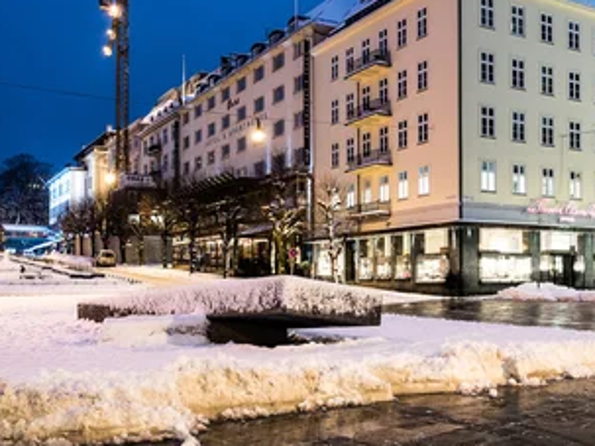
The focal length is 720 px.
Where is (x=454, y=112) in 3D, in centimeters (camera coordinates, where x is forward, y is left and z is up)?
(3727, -823, 578)

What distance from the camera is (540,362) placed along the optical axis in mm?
10017

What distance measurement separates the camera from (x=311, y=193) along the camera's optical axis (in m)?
50.8

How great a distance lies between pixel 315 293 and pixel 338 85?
128 ft

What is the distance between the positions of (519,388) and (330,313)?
3087 millimetres

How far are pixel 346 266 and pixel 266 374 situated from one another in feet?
127

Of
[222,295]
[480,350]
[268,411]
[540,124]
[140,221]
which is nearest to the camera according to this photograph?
[268,411]

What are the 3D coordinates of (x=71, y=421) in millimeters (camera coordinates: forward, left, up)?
(7109, 2100, -1870)

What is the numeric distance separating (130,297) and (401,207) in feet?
92.2

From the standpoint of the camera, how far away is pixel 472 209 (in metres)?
37.1

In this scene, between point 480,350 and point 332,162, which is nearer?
point 480,350

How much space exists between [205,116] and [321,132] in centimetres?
2532

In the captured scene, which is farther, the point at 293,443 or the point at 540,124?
the point at 540,124

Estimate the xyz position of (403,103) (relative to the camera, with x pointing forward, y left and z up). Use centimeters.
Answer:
(4180, -619, 698)

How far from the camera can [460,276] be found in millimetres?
36648

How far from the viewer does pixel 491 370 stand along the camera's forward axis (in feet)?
31.7

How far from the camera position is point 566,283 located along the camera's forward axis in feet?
133

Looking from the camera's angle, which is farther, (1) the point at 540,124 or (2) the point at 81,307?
(1) the point at 540,124

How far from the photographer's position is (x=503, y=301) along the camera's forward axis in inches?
1227

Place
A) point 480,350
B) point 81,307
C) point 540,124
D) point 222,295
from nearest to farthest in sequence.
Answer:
1. point 480,350
2. point 222,295
3. point 81,307
4. point 540,124

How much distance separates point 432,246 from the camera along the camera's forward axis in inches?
1538

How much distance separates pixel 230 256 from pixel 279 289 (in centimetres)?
5292

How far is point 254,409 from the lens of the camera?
26.5ft
